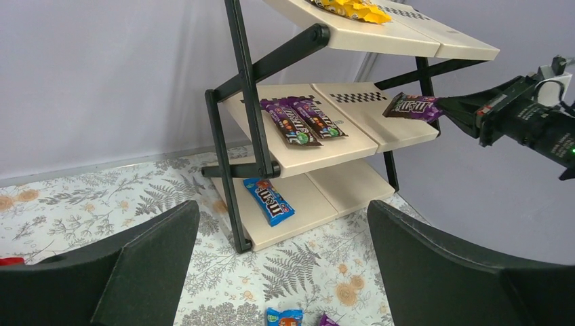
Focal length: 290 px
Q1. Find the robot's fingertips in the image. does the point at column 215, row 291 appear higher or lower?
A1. lower

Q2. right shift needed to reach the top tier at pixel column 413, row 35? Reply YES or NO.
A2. YES

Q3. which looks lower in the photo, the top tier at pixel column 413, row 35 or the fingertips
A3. the fingertips

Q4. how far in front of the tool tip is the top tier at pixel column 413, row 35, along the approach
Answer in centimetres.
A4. 34.2 cm

